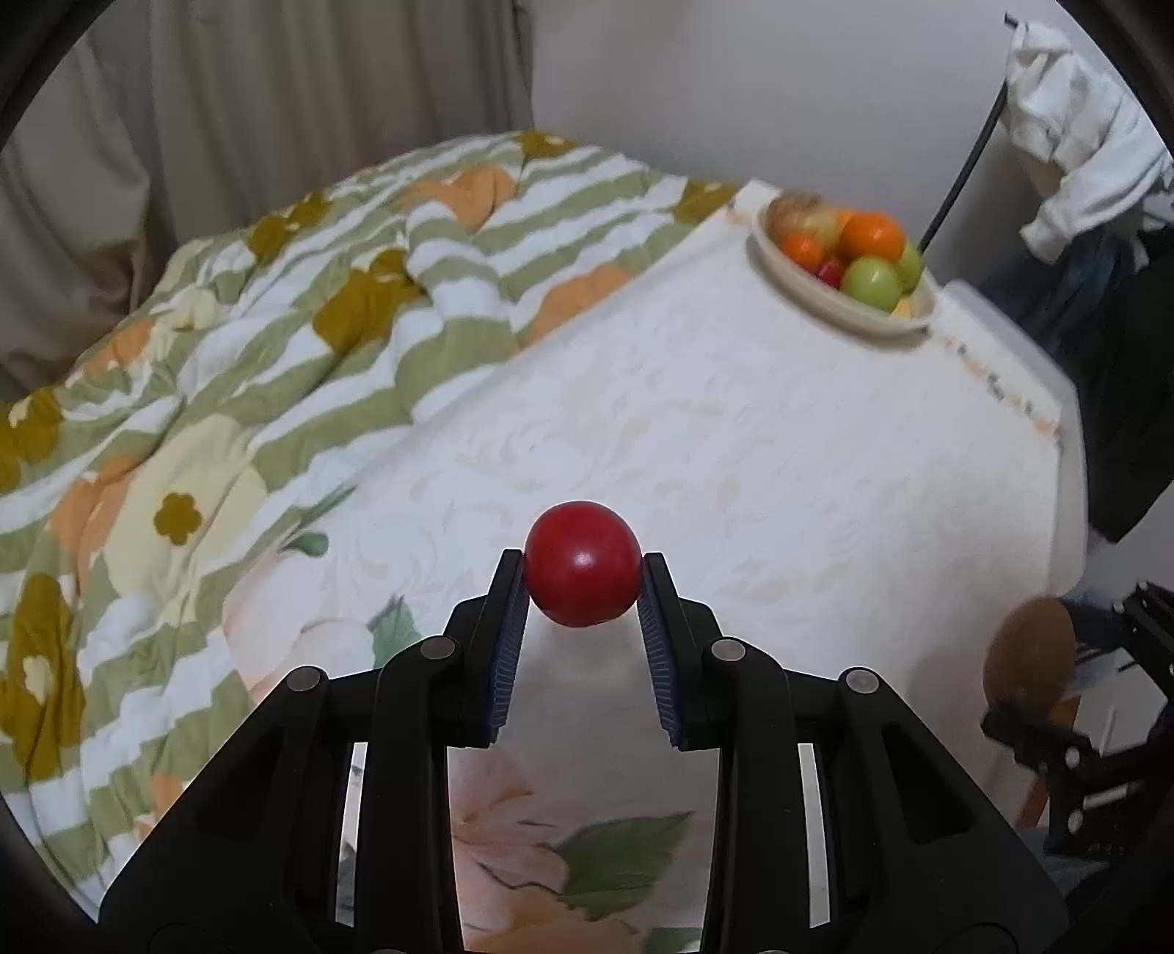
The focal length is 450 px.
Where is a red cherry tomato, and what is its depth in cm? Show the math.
Location: (580, 568)
Edge pixels: (582, 501), (582, 627)
Size in pixels = 627 - 501 = 126 px
True size ≈ 3.2 cm
Depth = focal length × true size / size in pixels = 450 × 3.2 / 126 = 11.4 cm
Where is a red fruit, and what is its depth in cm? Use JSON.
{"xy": [829, 273], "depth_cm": 31.6}
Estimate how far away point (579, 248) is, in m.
0.655
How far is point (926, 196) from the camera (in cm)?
58.7
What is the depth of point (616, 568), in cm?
10.7
